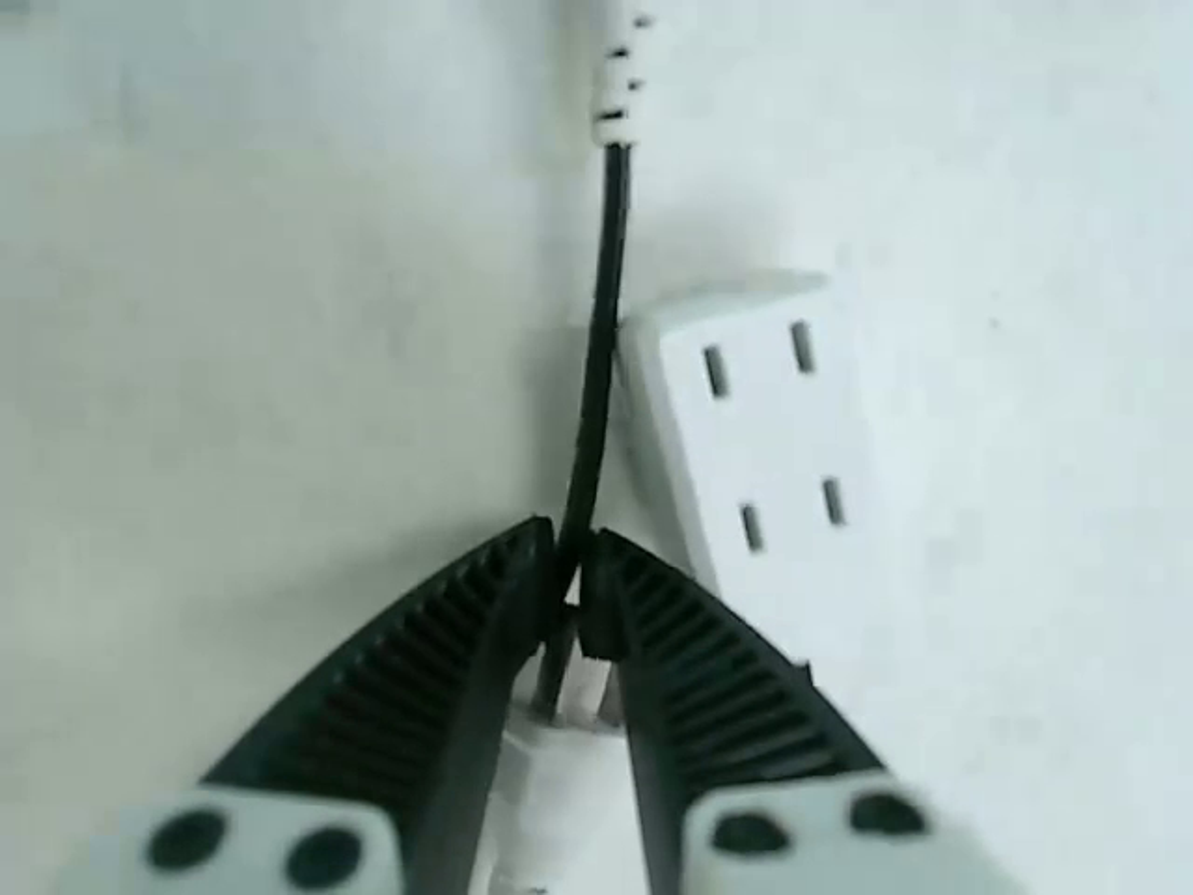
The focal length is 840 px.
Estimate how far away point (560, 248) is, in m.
0.128
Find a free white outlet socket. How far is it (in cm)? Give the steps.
Location: (742, 414)
Opposite edges: (651, 490), (865, 459)
Apparent span = sqrt((865 - 651)^2 + (490 - 459)^2) = 216 px
Actual span ≈ 3.5 cm
Distance from the camera = focal length * actual span / apparent span = 840 * 3.5 / 216 = 13.6 cm
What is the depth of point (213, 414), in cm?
12.3
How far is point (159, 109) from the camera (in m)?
0.118
